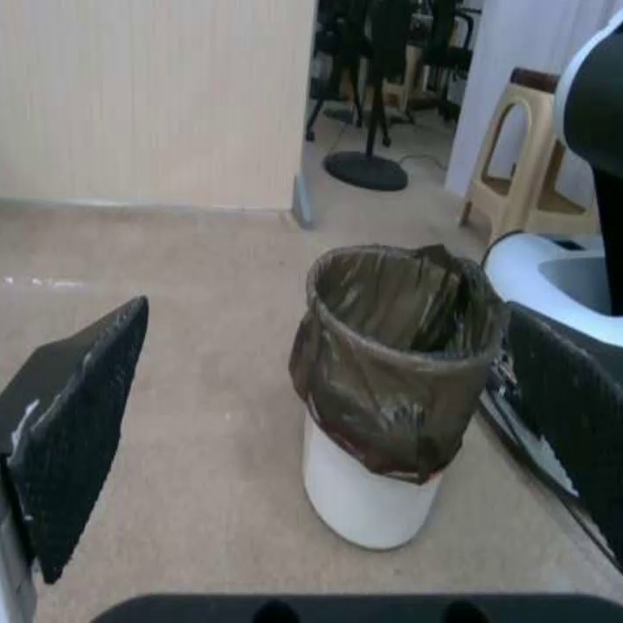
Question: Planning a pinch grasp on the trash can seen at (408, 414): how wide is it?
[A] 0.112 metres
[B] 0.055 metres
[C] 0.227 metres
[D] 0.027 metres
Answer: [C] 0.227 metres

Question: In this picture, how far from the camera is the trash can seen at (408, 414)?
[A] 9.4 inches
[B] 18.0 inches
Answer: [B] 18.0 inches

